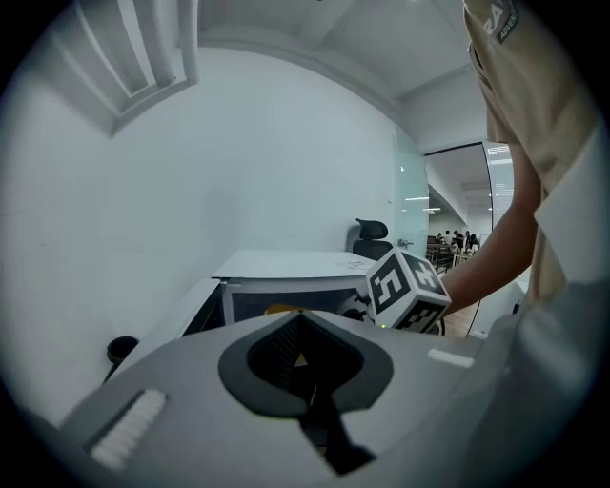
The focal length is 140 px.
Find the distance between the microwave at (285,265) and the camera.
0.322 m

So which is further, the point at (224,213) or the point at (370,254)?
The point at (370,254)

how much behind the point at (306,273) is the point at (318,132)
0.627 m

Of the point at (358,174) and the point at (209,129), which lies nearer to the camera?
The point at (209,129)

